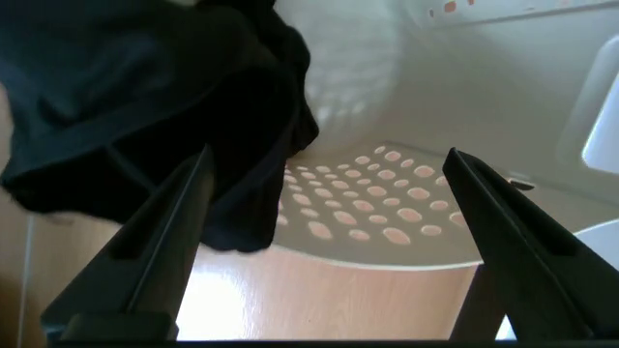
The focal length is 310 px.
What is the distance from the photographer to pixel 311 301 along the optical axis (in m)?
0.601

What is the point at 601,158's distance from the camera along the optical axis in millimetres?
261

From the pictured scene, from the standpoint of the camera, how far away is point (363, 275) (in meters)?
0.613

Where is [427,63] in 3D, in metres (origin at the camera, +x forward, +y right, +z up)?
(0.447, 0.171, 0.157)

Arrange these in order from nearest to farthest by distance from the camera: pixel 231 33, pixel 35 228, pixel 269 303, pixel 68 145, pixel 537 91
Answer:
pixel 68 145 < pixel 231 33 < pixel 537 91 < pixel 35 228 < pixel 269 303

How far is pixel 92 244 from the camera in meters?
0.481

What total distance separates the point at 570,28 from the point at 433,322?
0.612 meters

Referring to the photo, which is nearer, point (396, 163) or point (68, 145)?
point (68, 145)

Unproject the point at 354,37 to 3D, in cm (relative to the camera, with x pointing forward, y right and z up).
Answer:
(47.9, 7.2, 20.8)

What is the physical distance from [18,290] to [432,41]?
709mm

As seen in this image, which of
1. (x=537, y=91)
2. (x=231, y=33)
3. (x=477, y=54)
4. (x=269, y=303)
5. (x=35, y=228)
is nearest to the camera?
(x=231, y=33)

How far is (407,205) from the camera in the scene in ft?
1.043

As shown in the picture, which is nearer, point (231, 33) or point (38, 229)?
point (231, 33)

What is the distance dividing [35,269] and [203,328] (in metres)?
0.274

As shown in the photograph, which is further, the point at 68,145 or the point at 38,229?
the point at 38,229

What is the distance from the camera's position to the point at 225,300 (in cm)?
55.7

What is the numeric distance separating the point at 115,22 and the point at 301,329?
600 mm

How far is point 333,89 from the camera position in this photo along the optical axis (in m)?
0.492

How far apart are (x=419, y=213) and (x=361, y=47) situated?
0.296 m

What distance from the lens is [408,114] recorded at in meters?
0.451

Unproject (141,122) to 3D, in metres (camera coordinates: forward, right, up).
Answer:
(0.150, -0.079, 0.024)

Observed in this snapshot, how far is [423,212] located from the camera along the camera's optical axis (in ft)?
0.987
